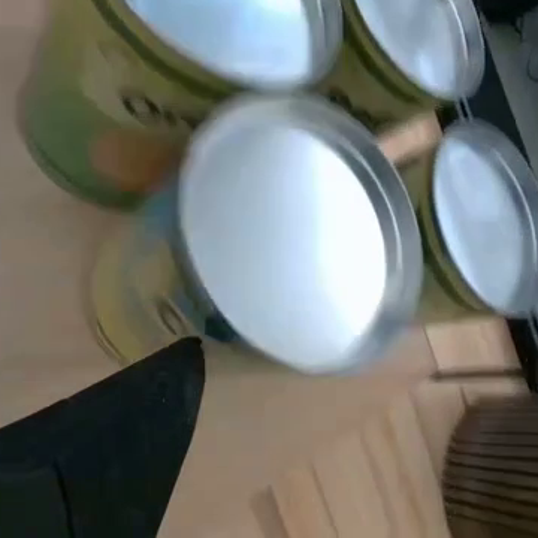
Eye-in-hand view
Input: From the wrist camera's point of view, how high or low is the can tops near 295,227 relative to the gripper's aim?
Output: up by 2.6 cm
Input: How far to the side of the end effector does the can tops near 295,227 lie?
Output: left by 1.9 cm
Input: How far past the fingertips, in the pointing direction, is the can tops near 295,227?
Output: 1.1 cm
